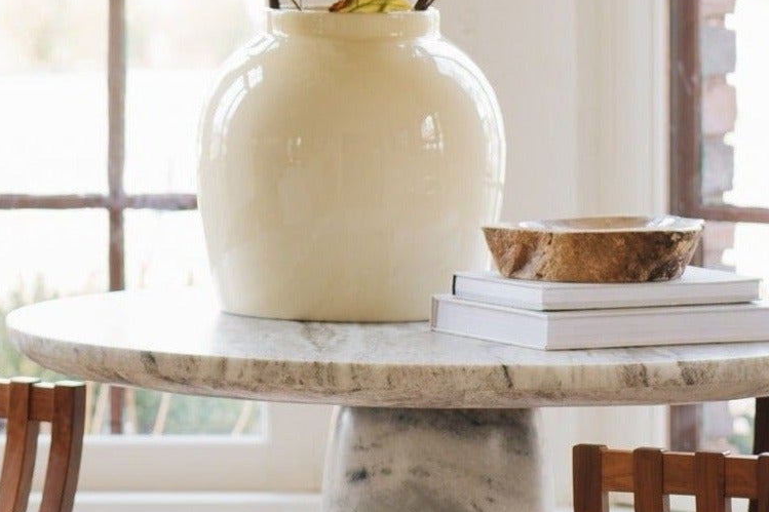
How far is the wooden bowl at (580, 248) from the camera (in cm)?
336.5
